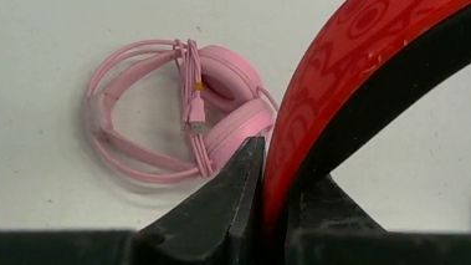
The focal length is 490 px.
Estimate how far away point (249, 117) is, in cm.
56.5
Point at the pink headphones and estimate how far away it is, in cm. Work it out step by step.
Pixel: (216, 77)
Edges: (181, 42), (181, 179)
Size in pixels = 179 − 42 = 137 px
Real size ≈ 17.0 cm
Distance from the camera = focal length × real size / size in pixels = 490 × 17.0 / 137 = 60.8 cm
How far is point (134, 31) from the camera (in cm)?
66.5
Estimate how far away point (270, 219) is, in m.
0.10
